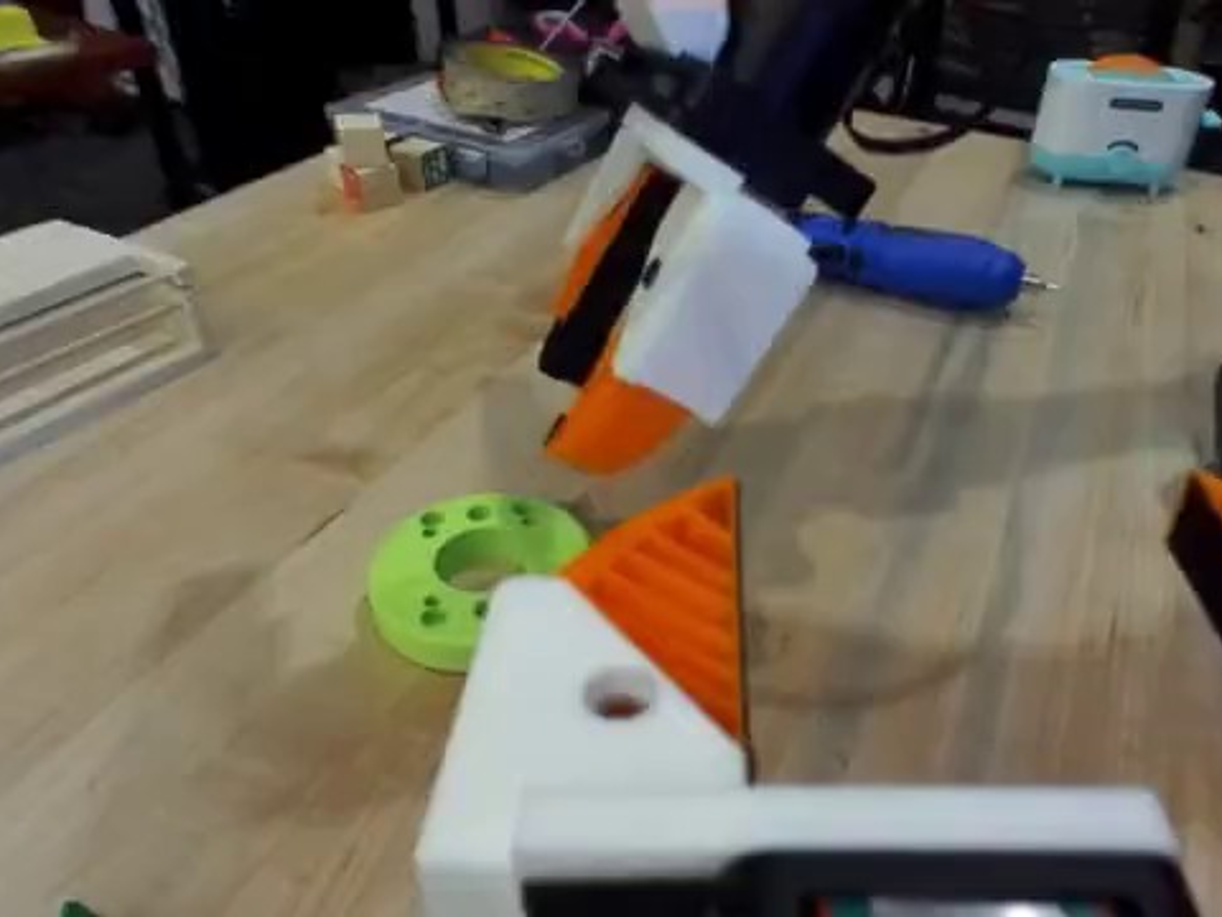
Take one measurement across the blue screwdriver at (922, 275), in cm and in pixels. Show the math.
True size ≈ 4.5 cm
Edge pixels: (918, 301), (930, 230)
Size in the image = sqrt((930 - 918)^2 + (301 - 230)^2) = 72 px
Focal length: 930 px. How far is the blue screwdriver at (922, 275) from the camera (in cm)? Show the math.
Depth = focal length * true size / size in the image = 930 * 4.5 / 72 = 58.1 cm
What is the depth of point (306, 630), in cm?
36.1
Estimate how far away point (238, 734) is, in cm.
32.2
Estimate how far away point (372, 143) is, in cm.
65.3
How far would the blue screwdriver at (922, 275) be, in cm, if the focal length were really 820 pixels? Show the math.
Depth = focal length * true size / size in the image = 820 * 4.5 / 72 = 51.2 cm
